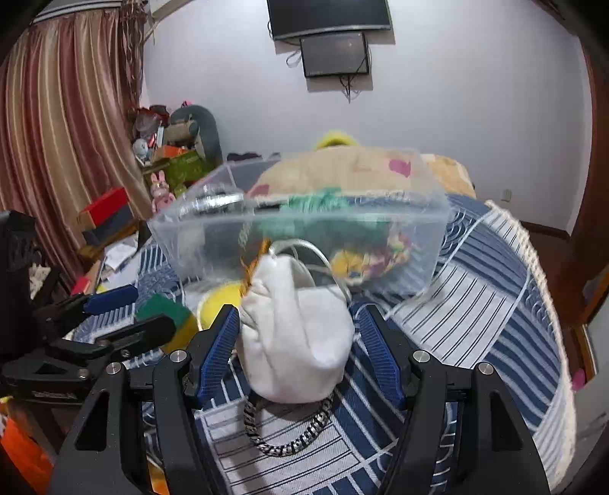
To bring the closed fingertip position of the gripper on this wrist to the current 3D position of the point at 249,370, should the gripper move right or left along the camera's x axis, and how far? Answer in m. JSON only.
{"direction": "left", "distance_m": 0.025}

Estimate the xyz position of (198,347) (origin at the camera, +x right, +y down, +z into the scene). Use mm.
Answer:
(-38, 36, 80)

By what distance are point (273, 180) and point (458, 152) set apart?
145.4cm

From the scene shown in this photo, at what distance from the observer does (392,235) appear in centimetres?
13.5

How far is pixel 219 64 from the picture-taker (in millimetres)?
1224

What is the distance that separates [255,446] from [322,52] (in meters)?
1.57

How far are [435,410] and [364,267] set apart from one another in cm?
11.8

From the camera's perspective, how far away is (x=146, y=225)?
708 millimetres

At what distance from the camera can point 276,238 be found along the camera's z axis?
0.16 metres

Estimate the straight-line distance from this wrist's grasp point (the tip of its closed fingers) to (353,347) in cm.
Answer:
4.3

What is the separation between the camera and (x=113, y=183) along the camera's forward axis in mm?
1304

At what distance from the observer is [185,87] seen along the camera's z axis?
4.539 ft

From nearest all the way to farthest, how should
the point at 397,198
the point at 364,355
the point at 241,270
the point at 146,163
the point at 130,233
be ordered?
the point at 364,355 → the point at 241,270 → the point at 397,198 → the point at 130,233 → the point at 146,163

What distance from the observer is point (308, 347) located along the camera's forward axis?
9.9cm

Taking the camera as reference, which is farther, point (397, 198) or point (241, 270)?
point (397, 198)

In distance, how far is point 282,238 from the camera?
0.16 metres

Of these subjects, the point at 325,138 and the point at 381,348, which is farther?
the point at 325,138

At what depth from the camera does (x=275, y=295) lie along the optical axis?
114 mm

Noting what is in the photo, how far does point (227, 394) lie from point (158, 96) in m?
2.32

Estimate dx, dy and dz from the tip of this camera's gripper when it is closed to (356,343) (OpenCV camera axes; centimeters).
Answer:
(3.7, 2.2, 1.3)

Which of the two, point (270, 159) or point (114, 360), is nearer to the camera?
point (114, 360)

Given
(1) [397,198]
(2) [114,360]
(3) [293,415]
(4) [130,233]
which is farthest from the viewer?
(4) [130,233]

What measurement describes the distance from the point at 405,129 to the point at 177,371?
155.6cm

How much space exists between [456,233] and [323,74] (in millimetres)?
1373

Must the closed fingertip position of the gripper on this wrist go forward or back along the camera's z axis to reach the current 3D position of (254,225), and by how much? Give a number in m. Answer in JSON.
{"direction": "forward", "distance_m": 0.030}

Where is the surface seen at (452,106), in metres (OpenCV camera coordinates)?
(0.929, -0.882, 0.986)

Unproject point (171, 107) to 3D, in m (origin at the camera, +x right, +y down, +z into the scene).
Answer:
(-1.077, -1.236, 1.518)
